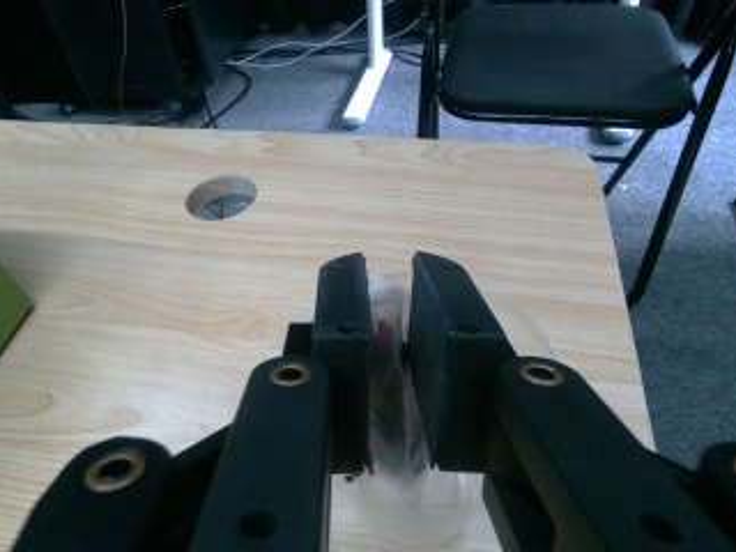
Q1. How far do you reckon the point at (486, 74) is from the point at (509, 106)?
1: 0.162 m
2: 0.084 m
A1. 2

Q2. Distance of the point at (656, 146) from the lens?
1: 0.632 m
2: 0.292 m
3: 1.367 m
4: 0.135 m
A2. 3

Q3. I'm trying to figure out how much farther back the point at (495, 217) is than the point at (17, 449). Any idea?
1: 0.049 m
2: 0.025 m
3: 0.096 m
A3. 3

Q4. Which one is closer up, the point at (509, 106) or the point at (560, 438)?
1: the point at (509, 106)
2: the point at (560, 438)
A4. 2

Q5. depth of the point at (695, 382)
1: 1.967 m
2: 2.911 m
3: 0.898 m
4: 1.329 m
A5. 3

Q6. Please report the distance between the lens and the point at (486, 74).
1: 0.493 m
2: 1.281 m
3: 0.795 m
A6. 3

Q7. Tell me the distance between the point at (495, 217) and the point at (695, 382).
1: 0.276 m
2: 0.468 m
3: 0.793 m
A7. 3

